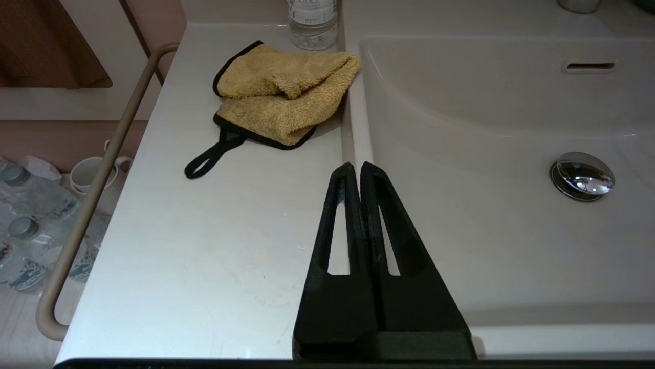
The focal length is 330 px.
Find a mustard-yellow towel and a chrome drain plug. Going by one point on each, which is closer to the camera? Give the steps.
Mustard-yellow towel: at (287, 94), depth ≈ 32.4 cm
Chrome drain plug: at (583, 173), depth ≈ 39.7 cm
Comparison: 32.4 < 39.7
Closer: mustard-yellow towel
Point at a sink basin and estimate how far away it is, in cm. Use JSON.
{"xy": [486, 154], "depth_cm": 43.2}
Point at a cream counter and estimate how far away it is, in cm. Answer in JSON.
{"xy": [204, 231], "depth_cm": 29.2}
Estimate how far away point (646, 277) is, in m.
0.334
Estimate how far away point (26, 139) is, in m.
0.866
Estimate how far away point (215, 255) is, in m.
0.279
